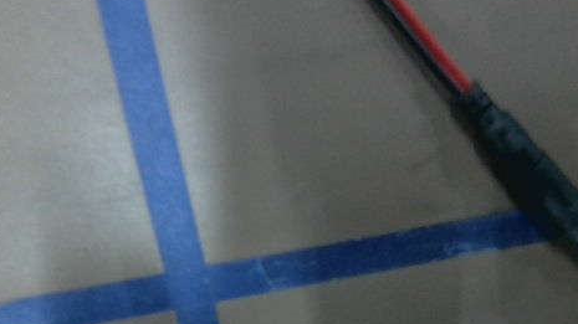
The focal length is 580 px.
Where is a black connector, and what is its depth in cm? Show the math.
Position in the image: (551, 201)
Edges: (513, 199), (554, 163)
Apparent size = √((554 - 513)² + (199 - 163)²) = 55 px
Real size ≈ 1.3 cm
Depth = focal length · real size / apparent size = 580 · 1.3 / 55 = 13.7 cm
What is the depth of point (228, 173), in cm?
13.6
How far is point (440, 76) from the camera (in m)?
0.135
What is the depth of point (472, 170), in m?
0.143
